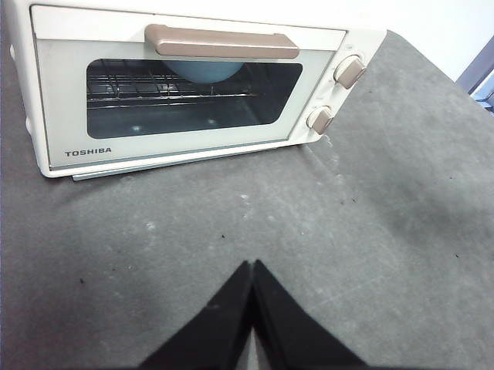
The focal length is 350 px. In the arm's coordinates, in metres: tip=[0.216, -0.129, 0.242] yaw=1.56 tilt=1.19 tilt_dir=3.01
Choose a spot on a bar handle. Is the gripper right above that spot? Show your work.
Bar handle: pixel (221, 42)
Where the gripper would land: below the image
Gap right in the image ≈ -0.023 m
Gap up in the image ≈ 0.214 m
Image right, in the arm's axes = (cos(yaw), sin(yaw)) = (cos(1.56), sin(1.56)) = (0.011, 1.000)
Image up, in the arm's axes = (-sin(yaw), cos(yaw)) = (-1.000, 0.011)
Move = gap right × image right + gap up × image up = -0.023 × (0.011, 1.000) + 0.214 × (-1.000, 0.011) = (-0.214, -0.021) m
Goal = tip + move = (0.216, -0.129) + (-0.214, -0.021) = (0.002, -0.150) m
Length of the move = √((-0.214)² + (-0.021)²) = 0.215 m
Lined up (within 0.02 m)? 0.215 ≥ 0.02, so no
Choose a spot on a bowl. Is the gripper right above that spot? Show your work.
Bowl: pixel (202, 71)
Where the gripper would land: below the image
Gap right in the image ≈ -0.034 m
Gap up in the image ≈ 0.251 m
Image right, in the arm's axes = (cos(yaw), sin(yaw)) = (cos(1.56), sin(1.56)) = (0.011, 1.000)
Image up, in the arm's axes = (-sin(yaw), cos(yaw)) = (-1.000, 0.011)
Move = gap right × image right + gap up × image up = -0.034 × (0.011, 1.000) + 0.251 × (-1.000, 0.011) = (-0.251, -0.031) m
Goal = tip + move = (0.216, -0.129) + (-0.251, -0.031) = (-0.035, -0.160) m
Length of the move = √((-0.251)² + (-0.031)²) = 0.253 m
Lined up (within 0.02 m)? 0.253 ≥ 0.02, so no
